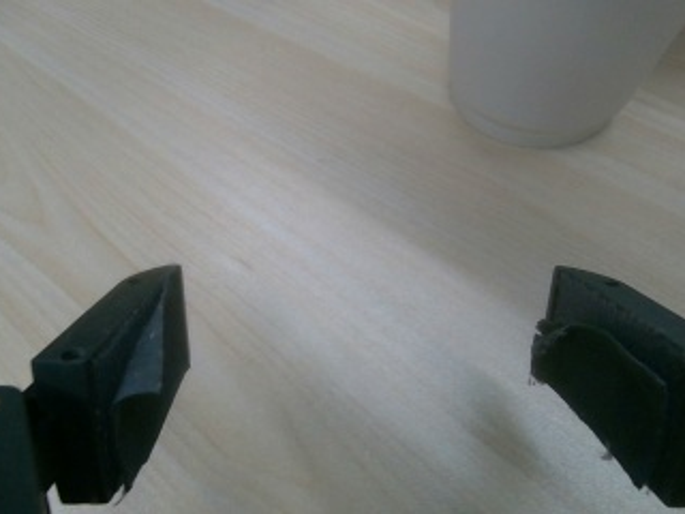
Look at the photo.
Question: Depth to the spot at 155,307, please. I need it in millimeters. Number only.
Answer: 78

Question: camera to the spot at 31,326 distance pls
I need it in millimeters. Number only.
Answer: 143

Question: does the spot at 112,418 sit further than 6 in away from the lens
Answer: No

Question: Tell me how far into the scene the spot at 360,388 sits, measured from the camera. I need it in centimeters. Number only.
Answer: 12.8

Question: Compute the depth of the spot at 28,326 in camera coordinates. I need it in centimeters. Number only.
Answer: 14.3

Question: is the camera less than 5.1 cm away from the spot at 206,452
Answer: No

